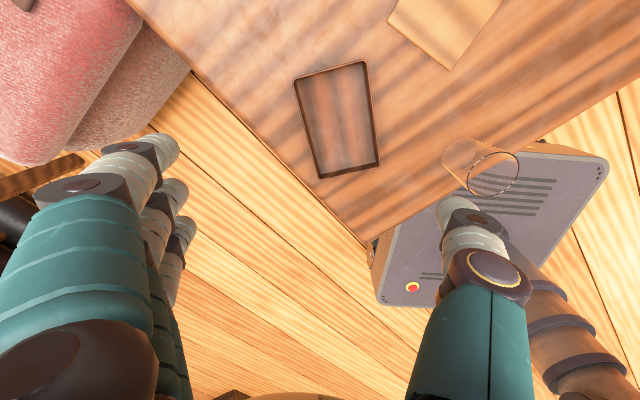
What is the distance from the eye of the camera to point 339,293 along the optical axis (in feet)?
4.251

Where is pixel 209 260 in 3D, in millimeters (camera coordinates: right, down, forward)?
(-545, 298, 1181)

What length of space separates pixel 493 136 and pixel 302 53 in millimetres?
369

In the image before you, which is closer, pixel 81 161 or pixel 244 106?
pixel 244 106

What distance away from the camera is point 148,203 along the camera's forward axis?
158 millimetres

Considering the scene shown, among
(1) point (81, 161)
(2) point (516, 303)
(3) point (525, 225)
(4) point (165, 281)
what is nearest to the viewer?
(2) point (516, 303)

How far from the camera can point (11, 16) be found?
382 mm

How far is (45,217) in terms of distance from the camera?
0.079 m

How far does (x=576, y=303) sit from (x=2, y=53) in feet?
7.615

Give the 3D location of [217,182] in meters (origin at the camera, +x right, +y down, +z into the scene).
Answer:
(-0.419, -0.072, 0.979)

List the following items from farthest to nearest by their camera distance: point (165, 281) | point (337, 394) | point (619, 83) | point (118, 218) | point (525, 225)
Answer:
point (337, 394)
point (525, 225)
point (619, 83)
point (165, 281)
point (118, 218)

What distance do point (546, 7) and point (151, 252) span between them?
0.562 m

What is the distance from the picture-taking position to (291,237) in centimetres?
110.8

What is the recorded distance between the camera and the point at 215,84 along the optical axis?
0.398 m

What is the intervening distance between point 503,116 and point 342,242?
2.662ft

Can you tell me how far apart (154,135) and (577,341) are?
72.8 cm

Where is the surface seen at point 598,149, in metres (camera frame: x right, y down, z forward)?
(1.045, -0.189, 0.898)

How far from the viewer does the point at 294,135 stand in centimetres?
43.9

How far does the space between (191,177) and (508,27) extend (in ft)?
3.326

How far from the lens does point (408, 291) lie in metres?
0.877

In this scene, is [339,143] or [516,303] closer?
[516,303]

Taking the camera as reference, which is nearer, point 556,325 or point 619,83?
point 619,83

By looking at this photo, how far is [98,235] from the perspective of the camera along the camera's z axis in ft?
0.239
